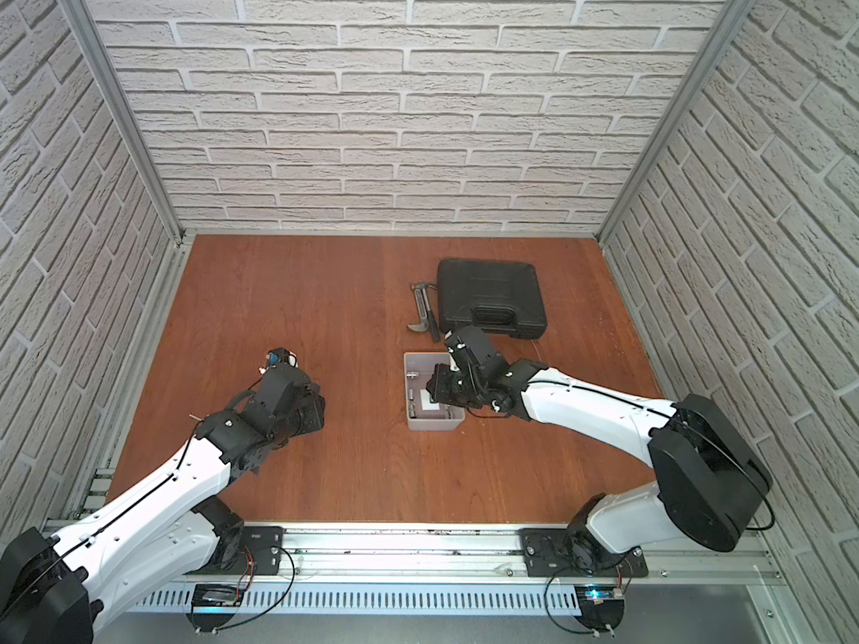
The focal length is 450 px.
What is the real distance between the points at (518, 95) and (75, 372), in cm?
105.1
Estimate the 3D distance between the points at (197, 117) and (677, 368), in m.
1.196
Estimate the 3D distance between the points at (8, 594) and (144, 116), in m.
0.894
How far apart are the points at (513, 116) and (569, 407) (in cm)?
68.7
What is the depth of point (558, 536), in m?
0.766
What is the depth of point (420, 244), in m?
1.222
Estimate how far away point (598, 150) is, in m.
1.067
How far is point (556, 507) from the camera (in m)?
0.809
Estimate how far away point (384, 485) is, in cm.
82.9
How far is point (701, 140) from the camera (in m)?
0.913
